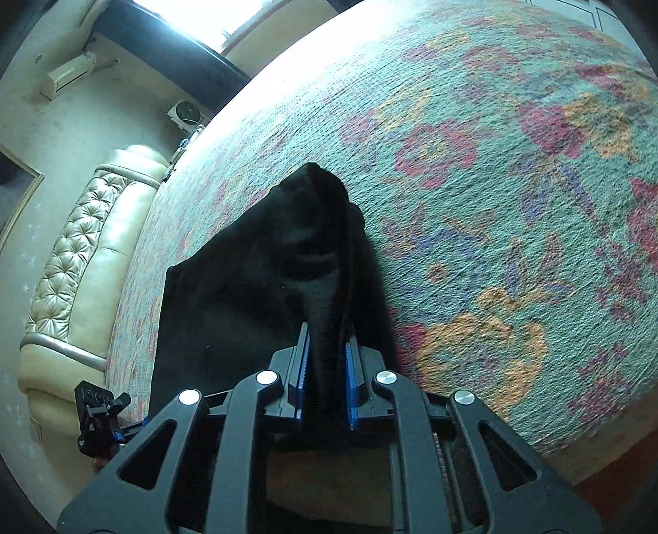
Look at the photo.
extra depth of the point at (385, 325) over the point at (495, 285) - 3.3 centimetres
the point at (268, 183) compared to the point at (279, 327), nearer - The point at (279, 327)
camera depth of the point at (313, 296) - 12.6 centimetres
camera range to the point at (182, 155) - 158.3 centimetres
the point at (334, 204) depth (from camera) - 15.1 centimetres
